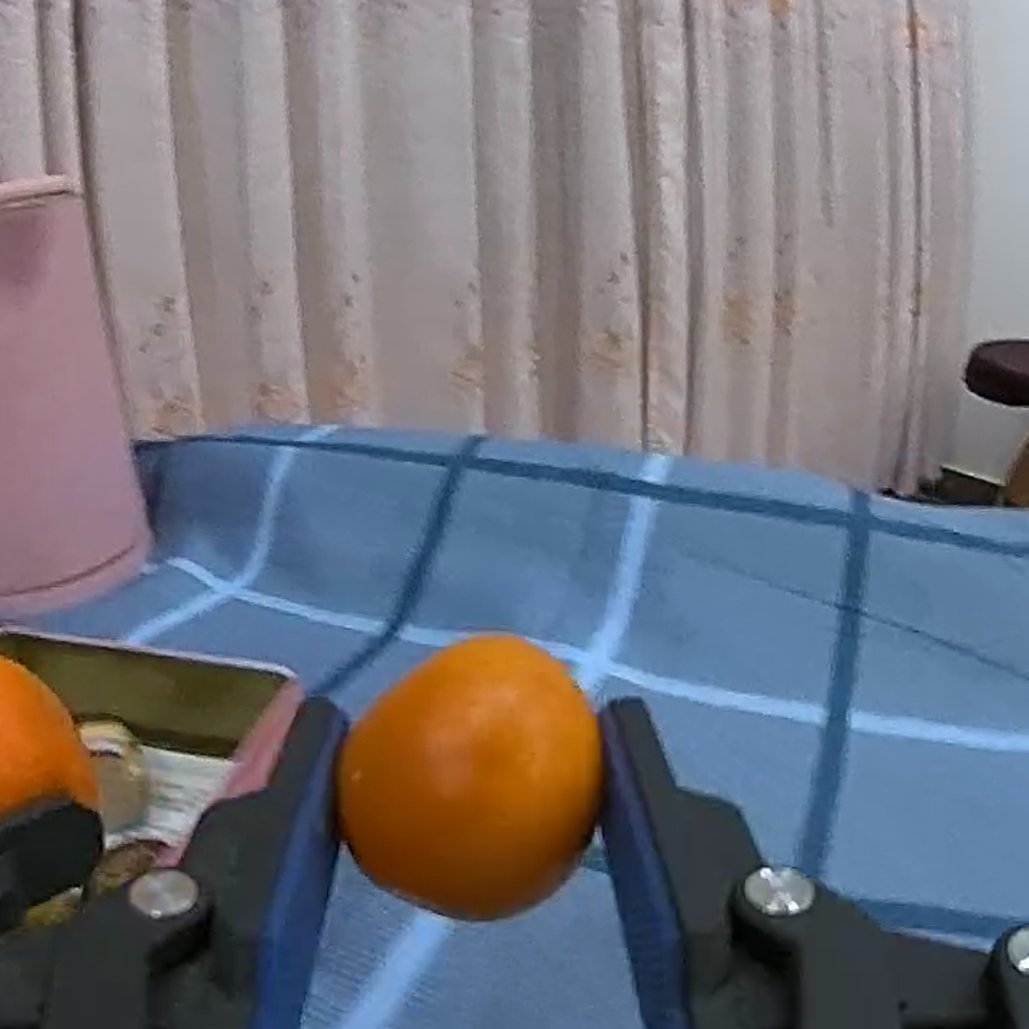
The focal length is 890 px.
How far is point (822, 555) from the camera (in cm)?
38.0
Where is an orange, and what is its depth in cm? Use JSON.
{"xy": [471, 776], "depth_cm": 9.9}
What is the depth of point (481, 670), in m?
0.11
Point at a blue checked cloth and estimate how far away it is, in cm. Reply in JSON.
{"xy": [984, 724], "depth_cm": 30.6}
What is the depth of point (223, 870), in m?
0.08
